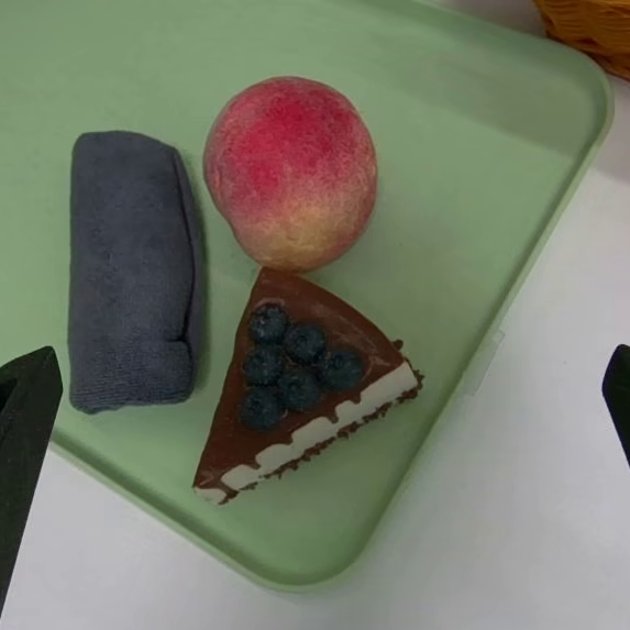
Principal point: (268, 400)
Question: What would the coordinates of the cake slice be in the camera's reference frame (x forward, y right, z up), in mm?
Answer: [262, 19, 9]

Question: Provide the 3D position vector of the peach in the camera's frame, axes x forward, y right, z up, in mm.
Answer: [261, 8, 92]

